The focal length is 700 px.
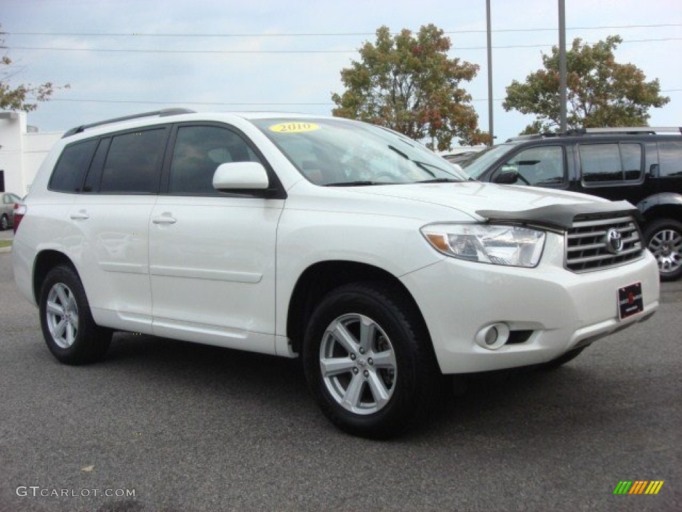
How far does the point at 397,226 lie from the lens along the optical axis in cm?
346

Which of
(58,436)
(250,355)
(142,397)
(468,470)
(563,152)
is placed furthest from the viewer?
(563,152)

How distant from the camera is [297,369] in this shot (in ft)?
17.1

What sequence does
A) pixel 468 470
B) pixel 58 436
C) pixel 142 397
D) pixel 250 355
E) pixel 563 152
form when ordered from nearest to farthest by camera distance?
pixel 468 470 < pixel 58 436 < pixel 142 397 < pixel 250 355 < pixel 563 152

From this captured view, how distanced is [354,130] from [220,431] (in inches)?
87.1

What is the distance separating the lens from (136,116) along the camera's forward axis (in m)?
5.47

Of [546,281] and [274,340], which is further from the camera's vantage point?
[274,340]

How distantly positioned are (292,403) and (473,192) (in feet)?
5.63

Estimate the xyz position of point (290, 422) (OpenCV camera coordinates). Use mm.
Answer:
(-290, 958, 4016)

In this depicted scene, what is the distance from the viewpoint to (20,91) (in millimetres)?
28766

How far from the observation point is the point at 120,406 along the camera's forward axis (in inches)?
173

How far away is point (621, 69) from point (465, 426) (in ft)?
109

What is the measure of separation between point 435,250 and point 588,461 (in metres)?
1.22

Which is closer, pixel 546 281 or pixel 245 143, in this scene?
pixel 546 281

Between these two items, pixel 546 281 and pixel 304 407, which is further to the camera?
pixel 304 407

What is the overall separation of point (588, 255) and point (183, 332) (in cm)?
252

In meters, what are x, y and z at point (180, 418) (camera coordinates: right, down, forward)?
(-0.95, 0.96, 4.14)

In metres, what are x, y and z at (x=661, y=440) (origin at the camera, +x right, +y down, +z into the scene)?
(1.60, 0.92, 3.49)

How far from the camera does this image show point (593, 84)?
33438 millimetres

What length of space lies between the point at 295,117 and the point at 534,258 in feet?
6.81

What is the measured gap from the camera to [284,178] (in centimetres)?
403

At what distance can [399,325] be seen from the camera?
3.42m

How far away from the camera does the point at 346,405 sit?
12.2 ft
